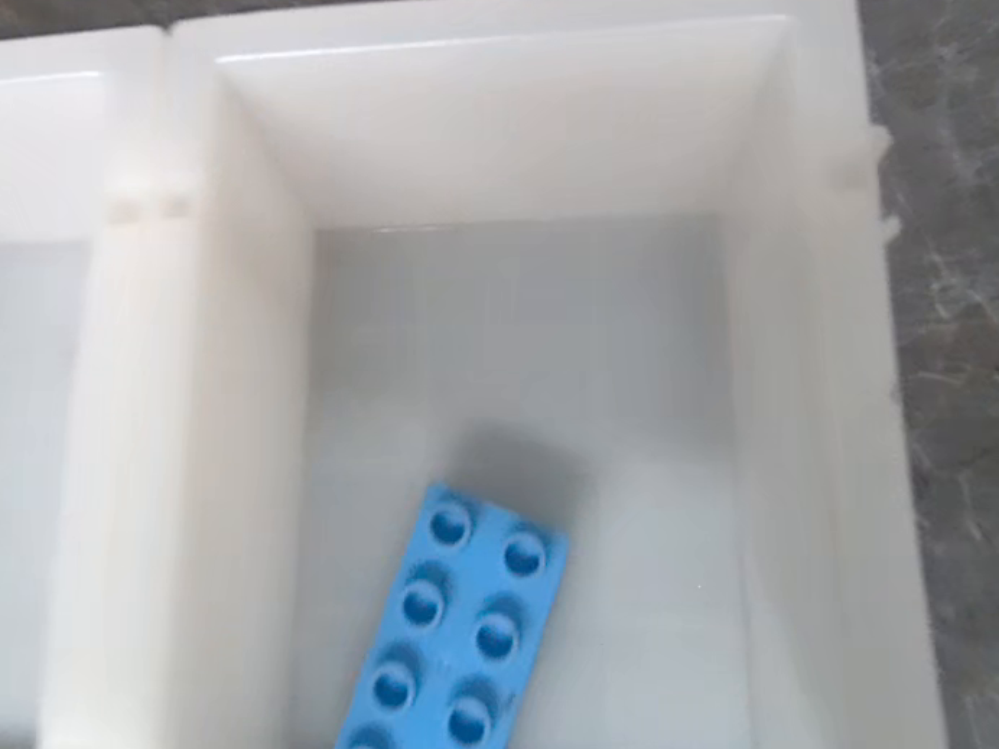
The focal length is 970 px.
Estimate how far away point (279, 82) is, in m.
0.181
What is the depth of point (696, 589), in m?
0.210
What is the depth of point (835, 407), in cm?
14.2
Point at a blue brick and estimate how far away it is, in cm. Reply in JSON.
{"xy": [445, 677], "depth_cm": 19.6}
